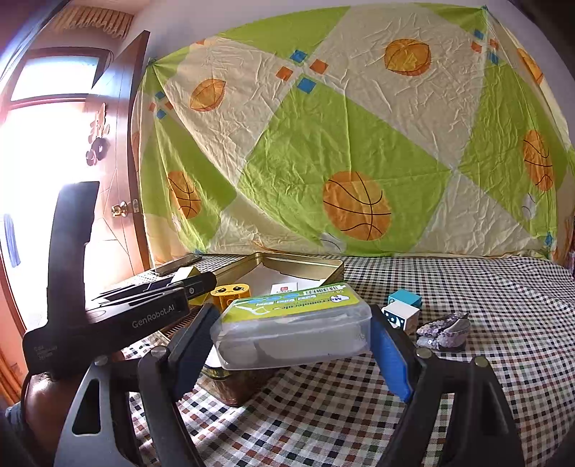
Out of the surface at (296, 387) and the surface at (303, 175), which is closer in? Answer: Of the surface at (296, 387) and the surface at (303, 175), the camera is closer to the surface at (296, 387).
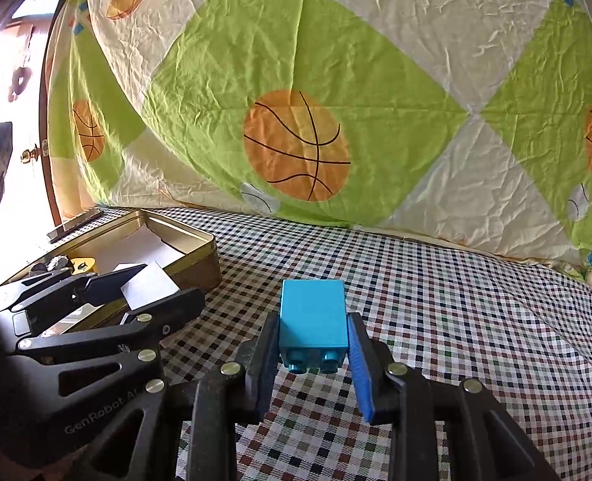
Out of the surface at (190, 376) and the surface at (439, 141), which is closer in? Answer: Of the surface at (190, 376) and the surface at (439, 141), the camera is closer to the surface at (190, 376).
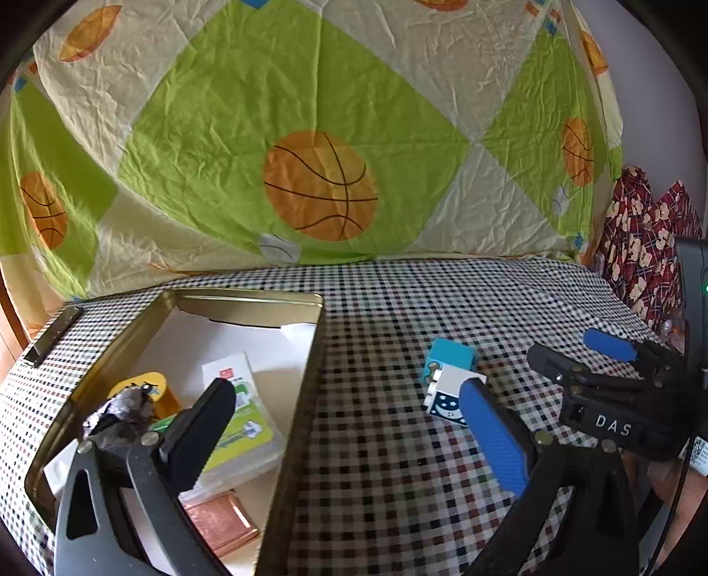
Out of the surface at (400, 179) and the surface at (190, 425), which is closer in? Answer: Of the surface at (400, 179) and the surface at (190, 425), the camera is closer to the surface at (190, 425).
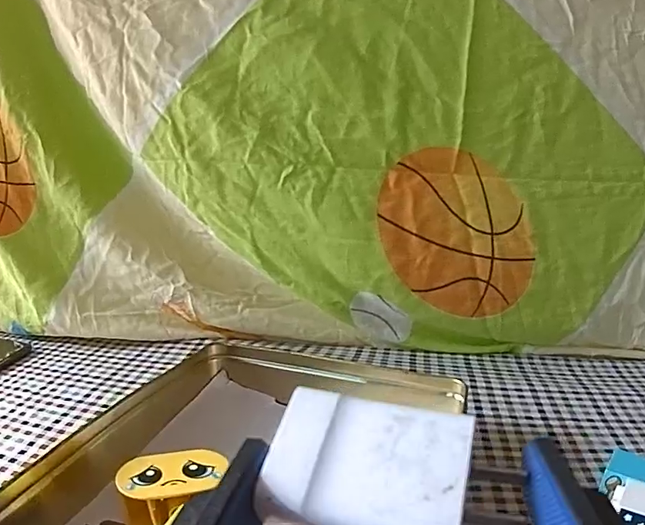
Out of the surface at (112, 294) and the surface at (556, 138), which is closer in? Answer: Of the surface at (112, 294) and the surface at (556, 138), the camera is closer to the surface at (556, 138).
